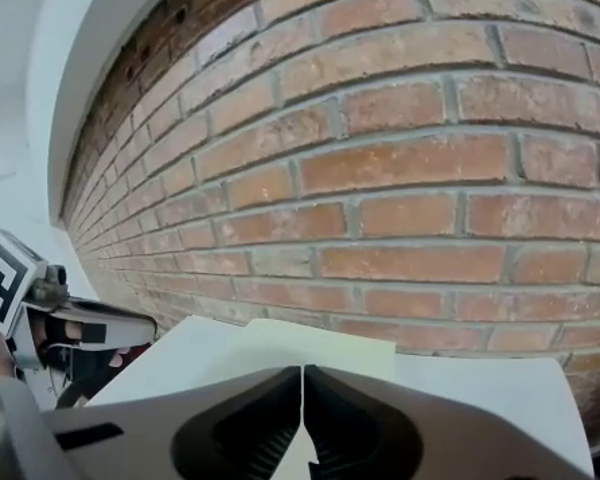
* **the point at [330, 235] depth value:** 26.1 cm
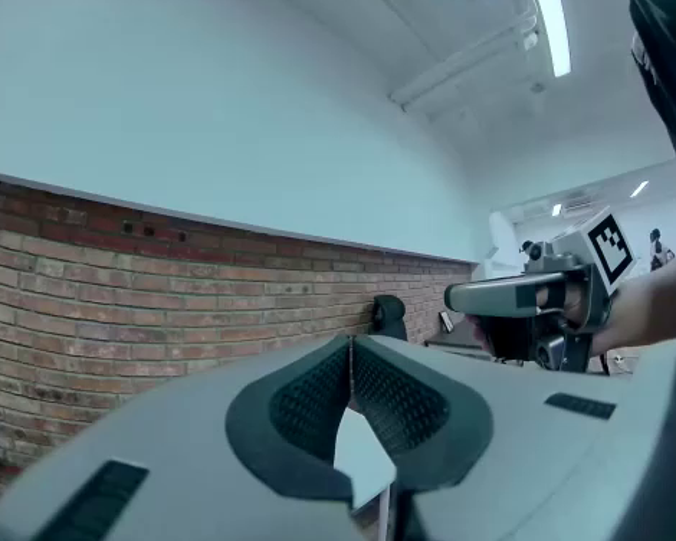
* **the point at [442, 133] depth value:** 222.2 cm
